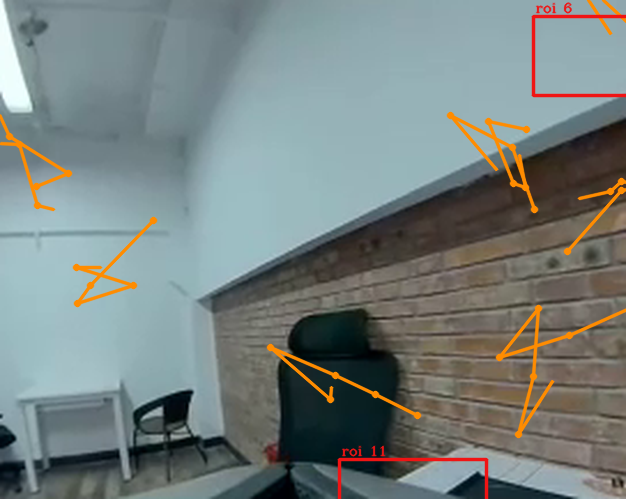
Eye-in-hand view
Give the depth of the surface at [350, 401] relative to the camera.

Around 1043 millimetres.

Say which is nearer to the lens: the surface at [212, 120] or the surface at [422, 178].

The surface at [422, 178] sits closer.

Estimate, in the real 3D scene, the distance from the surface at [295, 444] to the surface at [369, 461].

approx 320 millimetres

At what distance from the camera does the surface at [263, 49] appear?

I'd estimate 1651 millimetres.

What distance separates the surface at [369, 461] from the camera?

916 millimetres from the camera.

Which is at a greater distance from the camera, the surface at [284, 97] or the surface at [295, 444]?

The surface at [284, 97] is more distant.

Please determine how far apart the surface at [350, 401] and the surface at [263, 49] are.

Roughly 1644 millimetres in a straight line.

